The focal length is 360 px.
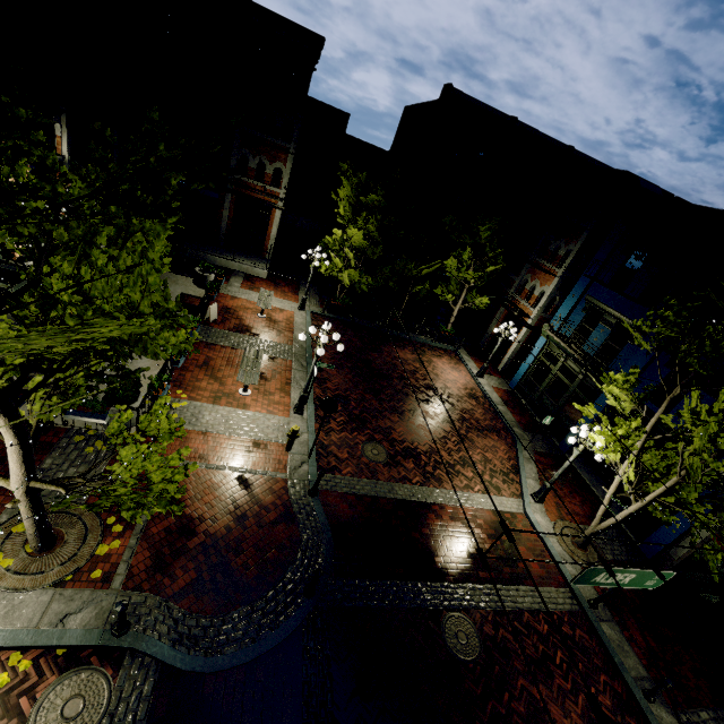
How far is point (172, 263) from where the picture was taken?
1838 centimetres

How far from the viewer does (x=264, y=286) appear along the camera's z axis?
70.0 ft

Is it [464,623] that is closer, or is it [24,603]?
[24,603]

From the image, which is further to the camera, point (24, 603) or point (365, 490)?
point (365, 490)

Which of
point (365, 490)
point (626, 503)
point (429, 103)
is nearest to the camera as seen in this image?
point (365, 490)

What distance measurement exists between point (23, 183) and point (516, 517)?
46.9 feet

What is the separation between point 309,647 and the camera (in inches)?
289

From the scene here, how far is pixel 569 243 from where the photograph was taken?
20062 millimetres

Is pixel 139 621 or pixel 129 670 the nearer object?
pixel 129 670

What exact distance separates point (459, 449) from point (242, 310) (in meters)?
12.1

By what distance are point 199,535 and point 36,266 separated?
6344mm

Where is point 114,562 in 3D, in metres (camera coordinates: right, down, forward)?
(-4.99, 4.05, 7.30)

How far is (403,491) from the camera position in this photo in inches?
463

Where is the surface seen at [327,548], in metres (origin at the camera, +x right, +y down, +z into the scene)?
(-0.88, 4.72, 9.19)

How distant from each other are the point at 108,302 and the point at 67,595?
6.27 meters

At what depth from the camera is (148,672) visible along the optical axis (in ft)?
20.4

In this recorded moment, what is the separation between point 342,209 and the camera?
18812 mm

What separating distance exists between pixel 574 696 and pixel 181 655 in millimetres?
8644

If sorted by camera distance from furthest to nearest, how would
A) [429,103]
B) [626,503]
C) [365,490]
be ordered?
[429,103] → [626,503] → [365,490]

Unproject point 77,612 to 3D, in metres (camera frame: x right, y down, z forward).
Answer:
(-5.07, 4.47, 6.46)

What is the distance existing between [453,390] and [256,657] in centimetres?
1433

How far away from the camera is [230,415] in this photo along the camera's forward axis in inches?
462

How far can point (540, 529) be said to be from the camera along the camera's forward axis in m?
12.2
